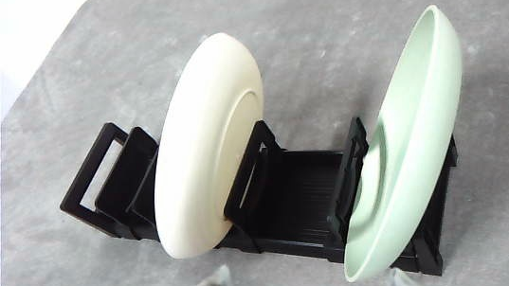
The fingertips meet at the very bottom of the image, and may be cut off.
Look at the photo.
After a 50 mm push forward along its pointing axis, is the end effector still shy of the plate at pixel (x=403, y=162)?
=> Yes
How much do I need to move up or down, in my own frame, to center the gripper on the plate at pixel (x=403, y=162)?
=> 10 mm up
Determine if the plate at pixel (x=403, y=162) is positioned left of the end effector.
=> No
